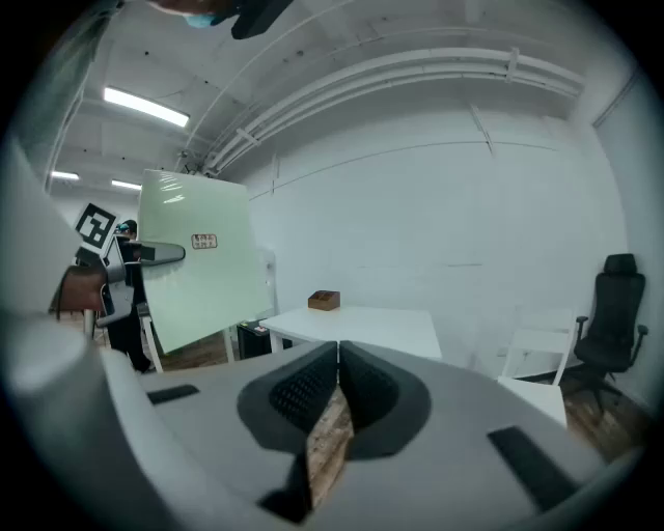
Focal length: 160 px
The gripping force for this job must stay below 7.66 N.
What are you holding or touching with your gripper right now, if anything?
There seems to be a flat, brown, wood-like piece between my gripper's jaws.
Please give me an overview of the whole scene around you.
I'm in a room with white walls, pipes running along the top of the wall and bright strip lights on the ceiling. A white table with a small brown box on it stands by the wall, with a white chair and a black office chair to the right. On the left there is a large pale green panel with a red mark on it, and a person in dark clothes is partly visible behind it.
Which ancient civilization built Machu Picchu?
The Inca
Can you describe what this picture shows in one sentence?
It is a wide-angle view past a gripper into a white-walled room with a white table, some chairs and a large pale green panel.
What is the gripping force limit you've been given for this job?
The gripping force must stay below 7.66 N.
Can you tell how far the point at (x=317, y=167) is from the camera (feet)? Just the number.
5.4
